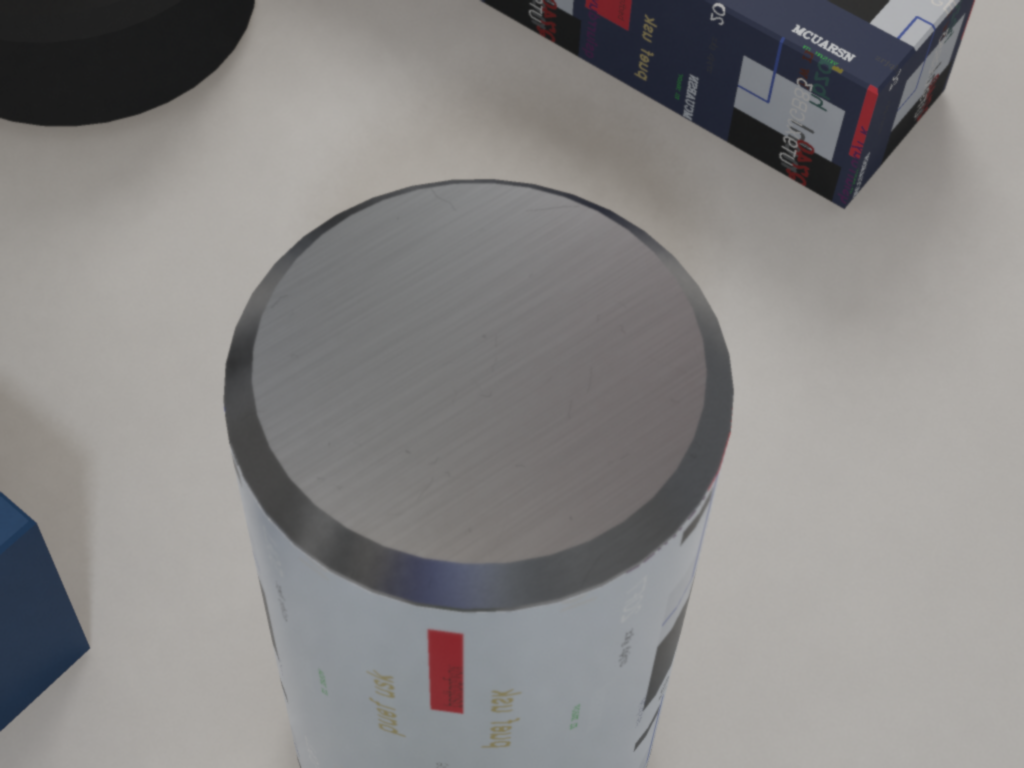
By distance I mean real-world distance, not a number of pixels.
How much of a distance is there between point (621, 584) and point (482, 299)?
0.042 metres

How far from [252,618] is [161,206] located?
0.339 feet

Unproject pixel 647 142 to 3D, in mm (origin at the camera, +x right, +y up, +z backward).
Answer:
(31, 55, -405)

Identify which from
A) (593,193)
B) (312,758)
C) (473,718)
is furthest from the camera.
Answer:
(593,193)

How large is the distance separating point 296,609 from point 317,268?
4.5 centimetres

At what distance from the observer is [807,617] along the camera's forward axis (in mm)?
342

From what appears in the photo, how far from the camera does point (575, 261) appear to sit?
0.235 meters

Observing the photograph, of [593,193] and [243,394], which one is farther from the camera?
[593,193]

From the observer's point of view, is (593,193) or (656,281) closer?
(656,281)

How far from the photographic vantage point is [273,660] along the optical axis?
0.334m

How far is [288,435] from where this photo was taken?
21.9 centimetres

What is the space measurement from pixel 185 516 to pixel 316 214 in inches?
3.11

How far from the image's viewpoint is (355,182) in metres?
0.397

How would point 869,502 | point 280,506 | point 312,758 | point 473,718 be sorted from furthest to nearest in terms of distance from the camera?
1. point 869,502
2. point 312,758
3. point 473,718
4. point 280,506

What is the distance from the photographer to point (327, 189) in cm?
39.6

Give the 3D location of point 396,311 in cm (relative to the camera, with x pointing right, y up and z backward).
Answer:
(-1.5, 0.9, -23.0)

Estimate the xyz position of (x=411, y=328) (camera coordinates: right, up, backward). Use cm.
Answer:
(-1.3, 0.7, -22.8)

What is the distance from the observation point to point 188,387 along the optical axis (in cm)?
36.7

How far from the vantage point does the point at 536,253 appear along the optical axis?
235 mm

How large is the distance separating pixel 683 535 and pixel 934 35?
19.2cm

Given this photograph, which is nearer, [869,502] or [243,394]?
[243,394]

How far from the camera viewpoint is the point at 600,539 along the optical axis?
0.213 meters
